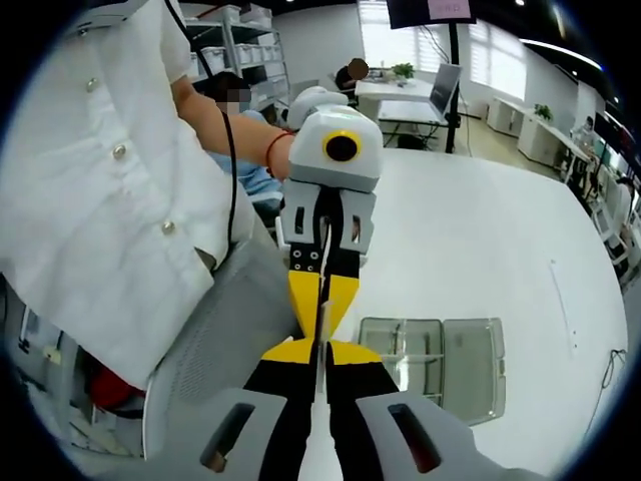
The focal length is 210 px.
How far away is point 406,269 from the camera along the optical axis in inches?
14.17

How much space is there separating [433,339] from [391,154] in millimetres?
589

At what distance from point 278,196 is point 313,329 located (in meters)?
0.840

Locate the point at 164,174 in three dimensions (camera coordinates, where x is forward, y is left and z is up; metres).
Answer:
(0.151, 0.146, 0.066)

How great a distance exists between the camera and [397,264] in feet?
1.212

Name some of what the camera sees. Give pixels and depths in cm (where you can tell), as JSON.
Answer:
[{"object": "thin clear divider", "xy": [323, 359]}, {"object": "grey chair", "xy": [211, 342], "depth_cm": 21.3}, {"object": "box", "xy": [441, 351], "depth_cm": 22.4}]

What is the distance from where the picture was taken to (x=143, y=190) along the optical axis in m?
0.131

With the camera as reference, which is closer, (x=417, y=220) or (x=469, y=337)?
(x=469, y=337)

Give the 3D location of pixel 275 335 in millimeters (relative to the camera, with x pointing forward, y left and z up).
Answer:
(290, 67, -133)

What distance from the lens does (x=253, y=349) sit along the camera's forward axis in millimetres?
258

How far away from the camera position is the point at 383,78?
2176 millimetres

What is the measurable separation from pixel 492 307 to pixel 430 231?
20.4cm

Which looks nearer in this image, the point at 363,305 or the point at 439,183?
the point at 363,305

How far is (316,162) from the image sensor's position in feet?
0.507

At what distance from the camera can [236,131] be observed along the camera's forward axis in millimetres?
240

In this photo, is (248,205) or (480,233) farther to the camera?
(480,233)

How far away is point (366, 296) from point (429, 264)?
137 millimetres

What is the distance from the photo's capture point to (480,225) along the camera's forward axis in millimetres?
395
